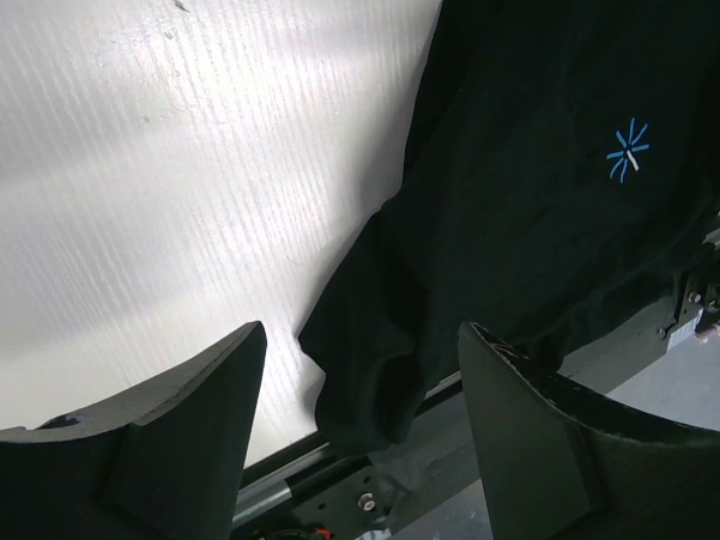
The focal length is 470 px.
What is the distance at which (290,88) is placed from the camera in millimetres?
234

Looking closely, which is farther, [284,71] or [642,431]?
[284,71]

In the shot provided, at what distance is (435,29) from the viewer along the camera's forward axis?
0.850ft

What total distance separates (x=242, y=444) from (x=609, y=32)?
13.86 inches

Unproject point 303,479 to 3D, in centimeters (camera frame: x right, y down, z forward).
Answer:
(-4.2, 15.5, 34.5)

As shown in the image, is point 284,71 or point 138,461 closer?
point 138,461

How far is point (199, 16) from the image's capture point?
8.02 inches

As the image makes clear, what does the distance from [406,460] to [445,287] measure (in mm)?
203

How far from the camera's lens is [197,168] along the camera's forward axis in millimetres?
227

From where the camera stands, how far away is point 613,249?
422 millimetres

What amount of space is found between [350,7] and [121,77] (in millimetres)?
113

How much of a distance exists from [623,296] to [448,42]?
0.322m

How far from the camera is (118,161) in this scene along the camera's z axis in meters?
0.210

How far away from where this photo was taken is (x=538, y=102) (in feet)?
0.827

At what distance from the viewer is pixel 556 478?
7.2 centimetres

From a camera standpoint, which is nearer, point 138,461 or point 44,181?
point 138,461

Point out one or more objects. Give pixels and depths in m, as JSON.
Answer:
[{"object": "t-shirt", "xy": [542, 198], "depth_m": 0.337}, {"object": "logo", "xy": [628, 150], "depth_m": 0.385}]

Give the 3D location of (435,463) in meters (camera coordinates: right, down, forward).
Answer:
(0.068, 0.173, 0.415)
